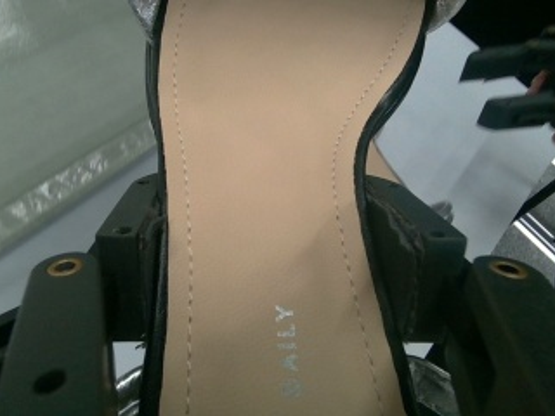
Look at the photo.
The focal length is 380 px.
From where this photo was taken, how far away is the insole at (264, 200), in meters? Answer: 0.081 meters.
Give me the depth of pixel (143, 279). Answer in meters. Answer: 0.070 meters.
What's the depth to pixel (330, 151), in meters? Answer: 0.087 meters.
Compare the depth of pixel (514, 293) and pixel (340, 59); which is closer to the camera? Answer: Pixel (514, 293).
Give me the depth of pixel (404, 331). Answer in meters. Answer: 0.075 meters.
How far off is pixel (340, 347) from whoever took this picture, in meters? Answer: 0.071 meters.
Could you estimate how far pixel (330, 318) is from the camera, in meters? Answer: 0.073 meters.
